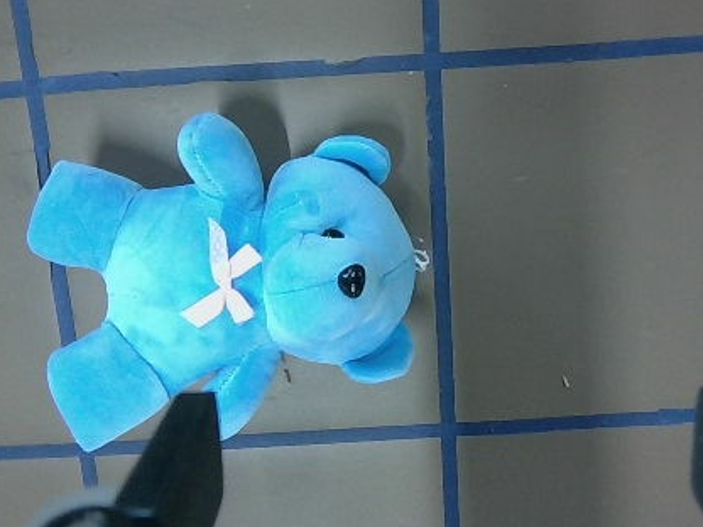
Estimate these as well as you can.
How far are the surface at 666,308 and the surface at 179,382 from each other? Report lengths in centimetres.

Approx. 29.4 centimetres

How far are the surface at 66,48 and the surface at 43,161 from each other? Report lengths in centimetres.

Approx. 6.9 centimetres

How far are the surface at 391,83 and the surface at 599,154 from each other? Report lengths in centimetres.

Approx. 13.2 centimetres

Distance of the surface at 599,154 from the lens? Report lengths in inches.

Approx. 18.1 inches

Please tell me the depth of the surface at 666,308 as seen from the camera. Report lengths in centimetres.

Approx. 47.7 centimetres

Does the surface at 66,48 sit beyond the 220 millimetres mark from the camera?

Yes

